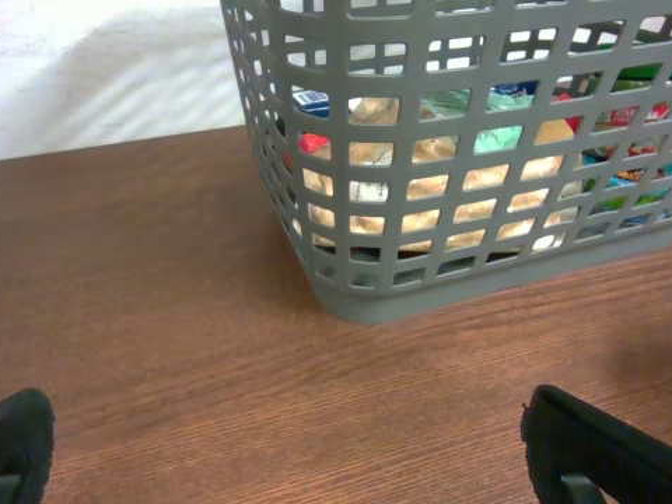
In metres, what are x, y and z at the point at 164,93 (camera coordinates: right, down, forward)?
(-0.214, -0.198, 0.551)

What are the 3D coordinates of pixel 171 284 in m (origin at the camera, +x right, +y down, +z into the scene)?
(-0.132, 0.026, 0.356)

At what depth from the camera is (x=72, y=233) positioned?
0.409 m

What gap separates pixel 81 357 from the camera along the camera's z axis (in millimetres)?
297

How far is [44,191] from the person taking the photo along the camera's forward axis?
1.537 feet

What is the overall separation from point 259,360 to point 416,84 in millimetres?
197

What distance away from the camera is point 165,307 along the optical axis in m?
0.337

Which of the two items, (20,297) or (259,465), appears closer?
(259,465)

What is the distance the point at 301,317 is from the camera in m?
0.332

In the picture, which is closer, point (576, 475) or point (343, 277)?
point (576, 475)

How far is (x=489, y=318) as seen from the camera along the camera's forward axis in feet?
1.095

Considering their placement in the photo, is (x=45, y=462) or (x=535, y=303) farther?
(x=535, y=303)

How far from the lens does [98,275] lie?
0.363m

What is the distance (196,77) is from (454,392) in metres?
0.475

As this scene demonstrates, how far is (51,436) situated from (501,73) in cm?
21.2

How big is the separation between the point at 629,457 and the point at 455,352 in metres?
0.245

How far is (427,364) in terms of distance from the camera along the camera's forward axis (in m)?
0.301

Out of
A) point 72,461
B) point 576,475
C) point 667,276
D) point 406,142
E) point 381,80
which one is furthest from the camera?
point 667,276

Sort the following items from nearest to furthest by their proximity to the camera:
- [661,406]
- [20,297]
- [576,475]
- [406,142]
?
[576,475]
[406,142]
[661,406]
[20,297]

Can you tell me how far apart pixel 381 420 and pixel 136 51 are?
1.605 feet

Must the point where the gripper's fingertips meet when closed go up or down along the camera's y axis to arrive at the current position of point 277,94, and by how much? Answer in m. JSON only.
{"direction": "up", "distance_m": 0.110}

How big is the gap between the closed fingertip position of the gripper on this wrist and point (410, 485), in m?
0.175

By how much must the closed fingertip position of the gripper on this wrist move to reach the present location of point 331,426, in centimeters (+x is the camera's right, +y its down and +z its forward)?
(0.4, 6.8, 16.9)

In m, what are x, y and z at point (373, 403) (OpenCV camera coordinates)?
(0.022, 0.092, 0.277)

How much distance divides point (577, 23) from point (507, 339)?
0.648 feet

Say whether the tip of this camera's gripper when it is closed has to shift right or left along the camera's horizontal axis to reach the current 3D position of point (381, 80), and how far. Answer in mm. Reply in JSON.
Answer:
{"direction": "right", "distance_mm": 26}

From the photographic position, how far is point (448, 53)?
1.535 feet
